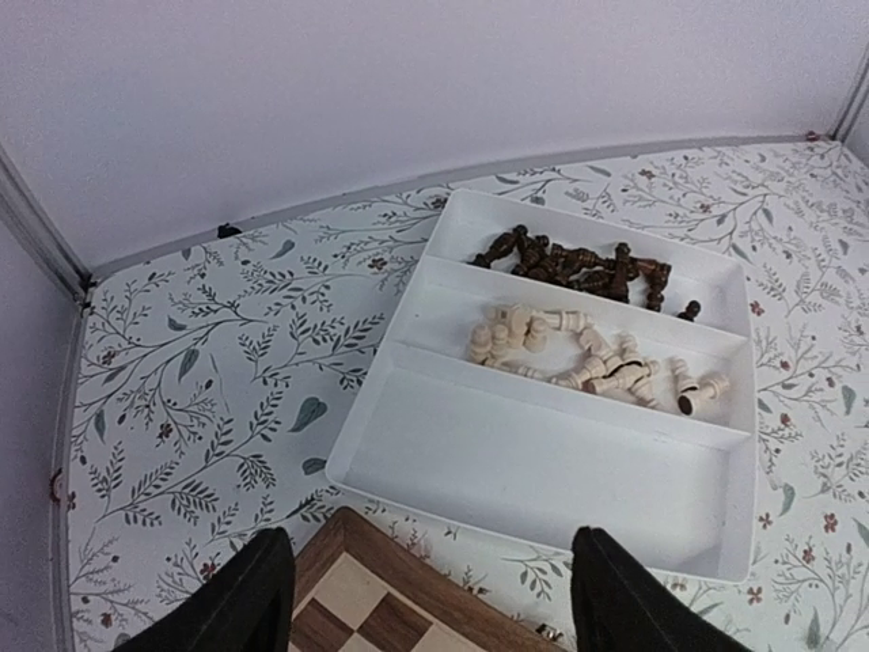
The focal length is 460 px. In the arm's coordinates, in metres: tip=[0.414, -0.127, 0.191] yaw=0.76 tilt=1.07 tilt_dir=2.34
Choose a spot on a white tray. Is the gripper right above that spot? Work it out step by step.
White tray: pixel (543, 463)
Going straight down, the gripper lands at: (437, 587)
Offset right in the image ≈ 0.069 m
Offset up in the image ≈ 0.079 m
Image right, in the arm's axes = (cos(yaw), sin(yaw)) = (cos(0.76), sin(0.76)) = (0.725, 0.689)
Image up, in the arm's axes = (-sin(yaw), cos(yaw)) = (-0.689, 0.725)
Move = offset right · image right + offset up · image up = 0.069 · (0.725, 0.689) + 0.079 · (-0.689, 0.725) = (-0.004, 0.105) m
Target = tip + move = (0.414, -0.127) + (-0.004, 0.105) = (0.410, -0.022) m
Distance to move = √((-0.004)² + 0.105²) = 0.105 m
Lined up (within 0.02 m)? 0.105 ≥ 0.02, so no
